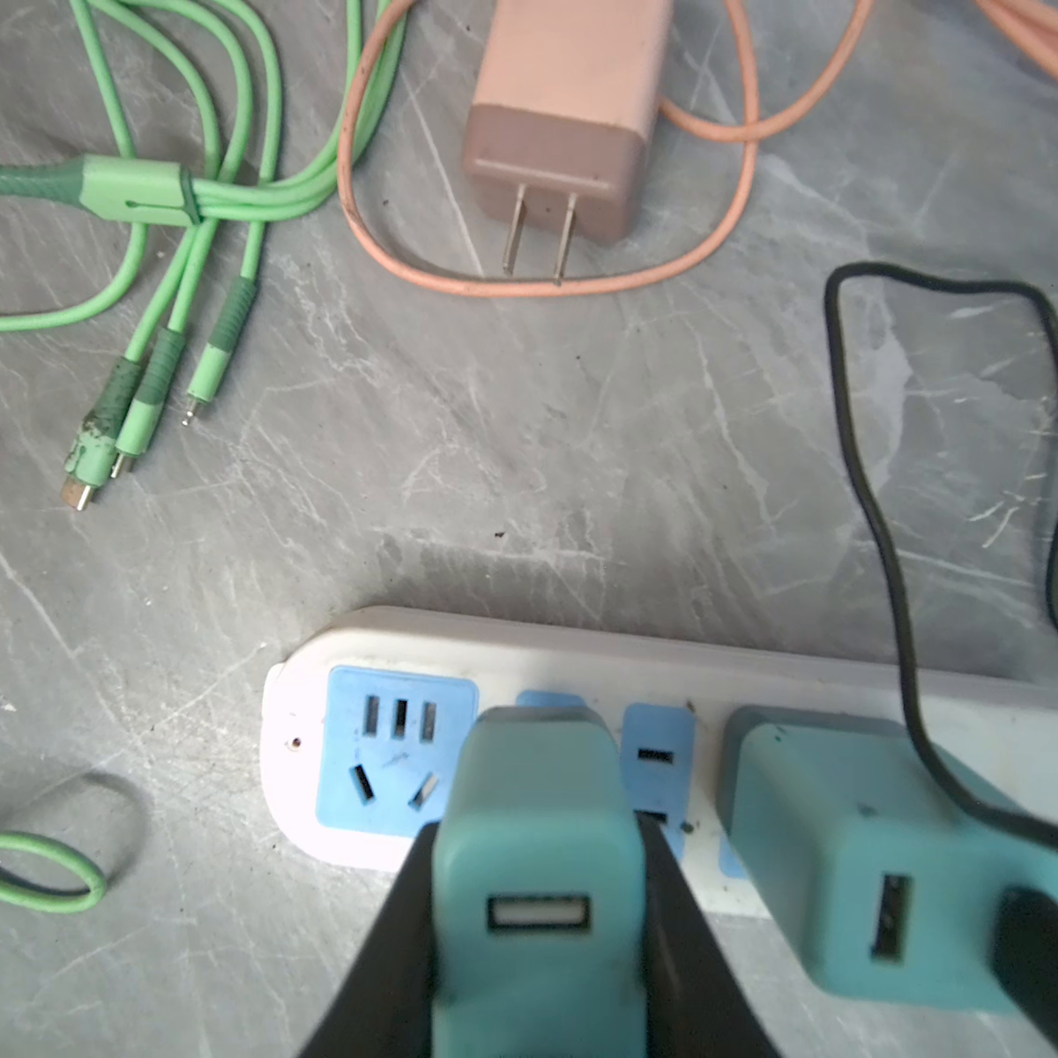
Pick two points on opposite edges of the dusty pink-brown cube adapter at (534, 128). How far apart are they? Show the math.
True size ≈ 4.0 cm
Edge pixels: (469, 118), (648, 146)
Size in the image = √((648 - 469)² + (146 - 118)²) = 181 px
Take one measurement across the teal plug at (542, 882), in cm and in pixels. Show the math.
True size ≈ 2.5 cm
Edge pixels: (433, 882), (644, 882)
Size in the image = 644 - 433 = 211 px
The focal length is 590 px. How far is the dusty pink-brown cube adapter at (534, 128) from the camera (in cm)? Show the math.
Depth = focal length × true size / size in the image = 590 × 4.0 / 181 = 13.0 cm
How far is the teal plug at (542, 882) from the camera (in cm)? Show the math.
Depth = focal length × true size / size in the image = 590 × 2.5 / 211 = 7.0 cm
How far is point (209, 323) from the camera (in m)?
0.16
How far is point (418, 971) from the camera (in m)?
0.07
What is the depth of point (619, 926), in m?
0.07
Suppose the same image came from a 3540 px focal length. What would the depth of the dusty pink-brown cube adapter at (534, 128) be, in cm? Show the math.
Depth = focal length × true size / size in the image = 3540 × 4.0 / 181 = 78.2 cm
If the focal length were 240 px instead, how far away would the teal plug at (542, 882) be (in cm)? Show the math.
Depth = focal length × true size / size in the image = 240 × 2.5 / 211 = 2.8 cm
